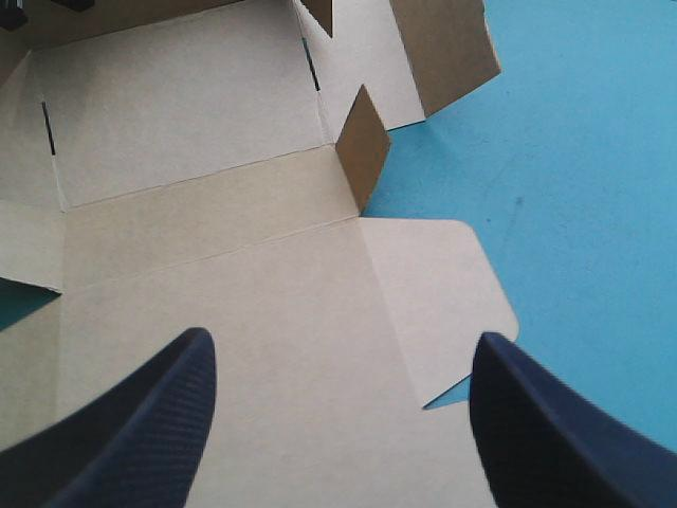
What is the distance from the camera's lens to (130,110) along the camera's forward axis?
553 millimetres

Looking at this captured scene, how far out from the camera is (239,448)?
1.283 feet

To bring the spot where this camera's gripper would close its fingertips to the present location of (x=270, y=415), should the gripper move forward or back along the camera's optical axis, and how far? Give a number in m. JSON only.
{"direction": "forward", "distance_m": 0.280}

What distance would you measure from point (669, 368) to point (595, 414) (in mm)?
395

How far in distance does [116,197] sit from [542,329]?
410 millimetres

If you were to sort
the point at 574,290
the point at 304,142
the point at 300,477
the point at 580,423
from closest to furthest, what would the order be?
the point at 580,423
the point at 300,477
the point at 574,290
the point at 304,142

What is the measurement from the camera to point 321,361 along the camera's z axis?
0.42 metres

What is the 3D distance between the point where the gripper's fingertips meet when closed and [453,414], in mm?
308

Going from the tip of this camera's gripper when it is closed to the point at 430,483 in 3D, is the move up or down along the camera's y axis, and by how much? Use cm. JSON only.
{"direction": "down", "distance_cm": 14.8}

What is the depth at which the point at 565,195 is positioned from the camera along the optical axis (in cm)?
50.1

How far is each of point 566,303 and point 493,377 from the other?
14.73 inches

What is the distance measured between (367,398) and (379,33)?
0.40m

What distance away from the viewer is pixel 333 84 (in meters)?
0.57

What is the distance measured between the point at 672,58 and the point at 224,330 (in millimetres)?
564

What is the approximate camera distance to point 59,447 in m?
0.07

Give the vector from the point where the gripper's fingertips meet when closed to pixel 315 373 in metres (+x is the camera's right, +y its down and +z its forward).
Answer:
(-0.019, 0.083, 0.296)

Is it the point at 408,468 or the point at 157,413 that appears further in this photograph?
the point at 408,468

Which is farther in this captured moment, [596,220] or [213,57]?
[213,57]

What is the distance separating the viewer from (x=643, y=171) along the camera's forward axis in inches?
20.04

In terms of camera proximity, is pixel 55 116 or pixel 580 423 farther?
pixel 55 116

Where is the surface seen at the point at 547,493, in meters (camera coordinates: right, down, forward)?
(0.033, 0.041, 0.083)

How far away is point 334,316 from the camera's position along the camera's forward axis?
44.3cm

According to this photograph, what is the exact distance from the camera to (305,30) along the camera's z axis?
1.944ft

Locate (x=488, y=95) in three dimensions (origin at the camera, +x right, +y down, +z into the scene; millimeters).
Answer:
(166, -147, 577)

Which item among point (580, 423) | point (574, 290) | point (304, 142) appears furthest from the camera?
point (304, 142)

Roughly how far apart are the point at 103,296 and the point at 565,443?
1.486ft

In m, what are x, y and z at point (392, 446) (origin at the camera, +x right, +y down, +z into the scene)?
(0.041, 0.160, 0.388)
